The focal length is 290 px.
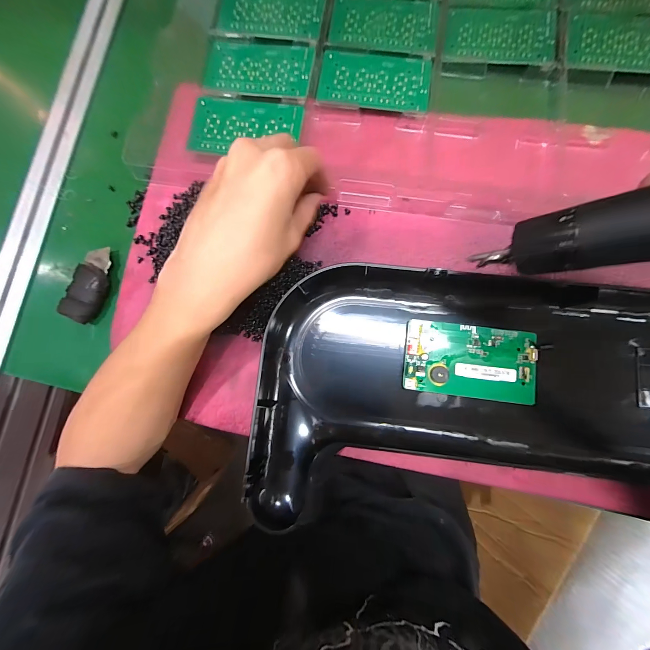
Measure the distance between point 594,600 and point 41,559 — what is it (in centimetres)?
78.5

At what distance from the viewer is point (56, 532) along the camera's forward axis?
20.2 centimetres

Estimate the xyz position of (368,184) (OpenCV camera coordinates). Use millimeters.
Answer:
(42, -133, 276)

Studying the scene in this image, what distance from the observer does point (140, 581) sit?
0.691ft

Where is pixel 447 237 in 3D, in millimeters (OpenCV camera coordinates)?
(113, -80, 267)

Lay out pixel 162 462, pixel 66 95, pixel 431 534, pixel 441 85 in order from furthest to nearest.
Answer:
pixel 162 462
pixel 431 534
pixel 66 95
pixel 441 85

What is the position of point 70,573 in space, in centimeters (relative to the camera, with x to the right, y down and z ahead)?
(-16.8, 16.4, 19.2)

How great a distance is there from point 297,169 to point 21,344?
12.72 inches

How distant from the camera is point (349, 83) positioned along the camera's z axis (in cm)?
28.2

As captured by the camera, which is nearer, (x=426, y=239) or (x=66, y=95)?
(x=426, y=239)

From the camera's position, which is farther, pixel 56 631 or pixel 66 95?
pixel 66 95

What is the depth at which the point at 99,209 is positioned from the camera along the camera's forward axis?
0.29 metres

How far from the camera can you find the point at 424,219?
0.27m

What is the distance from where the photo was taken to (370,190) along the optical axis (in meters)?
0.28

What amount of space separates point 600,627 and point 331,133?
851mm

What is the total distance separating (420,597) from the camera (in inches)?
13.21

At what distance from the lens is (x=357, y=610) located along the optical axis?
0.31 metres

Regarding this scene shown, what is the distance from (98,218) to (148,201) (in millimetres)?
59

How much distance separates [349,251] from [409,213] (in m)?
0.07

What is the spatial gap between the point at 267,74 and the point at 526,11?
268 mm

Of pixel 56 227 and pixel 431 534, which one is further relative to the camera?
pixel 431 534

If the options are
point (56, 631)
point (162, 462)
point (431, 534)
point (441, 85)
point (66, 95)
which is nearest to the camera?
point (56, 631)

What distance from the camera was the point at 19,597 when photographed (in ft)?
0.58
